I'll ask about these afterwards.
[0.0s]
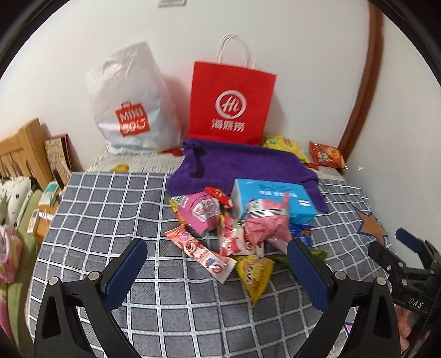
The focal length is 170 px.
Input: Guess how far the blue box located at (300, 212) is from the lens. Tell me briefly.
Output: Roughly 11.0 inches.
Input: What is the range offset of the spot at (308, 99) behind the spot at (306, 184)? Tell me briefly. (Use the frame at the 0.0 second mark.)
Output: by 3.5 inches
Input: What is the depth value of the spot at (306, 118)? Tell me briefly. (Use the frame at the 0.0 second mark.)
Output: Roughly 22.3 inches.
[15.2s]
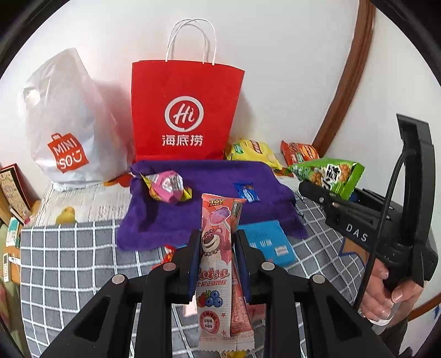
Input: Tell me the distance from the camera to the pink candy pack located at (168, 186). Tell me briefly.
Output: 11.3 inches.
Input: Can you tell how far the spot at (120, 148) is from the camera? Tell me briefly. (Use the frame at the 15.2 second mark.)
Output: Close to 13.6 inches.
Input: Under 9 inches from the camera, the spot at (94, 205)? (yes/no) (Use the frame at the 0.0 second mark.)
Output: no
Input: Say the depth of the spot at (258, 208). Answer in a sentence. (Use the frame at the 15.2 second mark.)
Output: It's 15.1 inches away.
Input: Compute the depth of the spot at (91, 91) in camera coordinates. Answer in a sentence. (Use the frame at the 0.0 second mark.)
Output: That's 12.1 inches.
